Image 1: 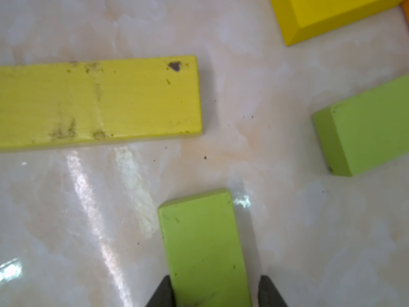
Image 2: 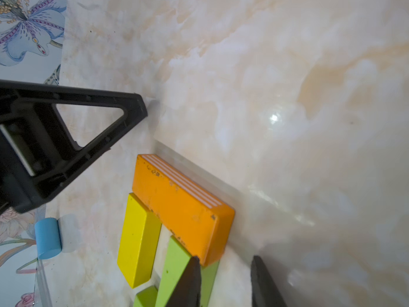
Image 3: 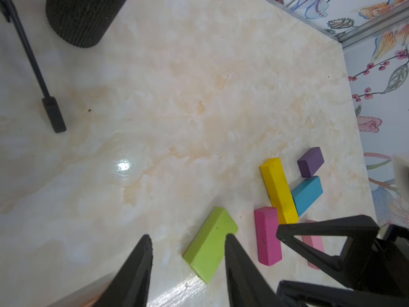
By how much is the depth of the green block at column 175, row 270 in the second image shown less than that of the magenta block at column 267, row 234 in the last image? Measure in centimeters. 11 centimetres
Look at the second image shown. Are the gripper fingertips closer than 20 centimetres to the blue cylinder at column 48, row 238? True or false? false
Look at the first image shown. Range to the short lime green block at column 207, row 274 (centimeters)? 8 centimetres
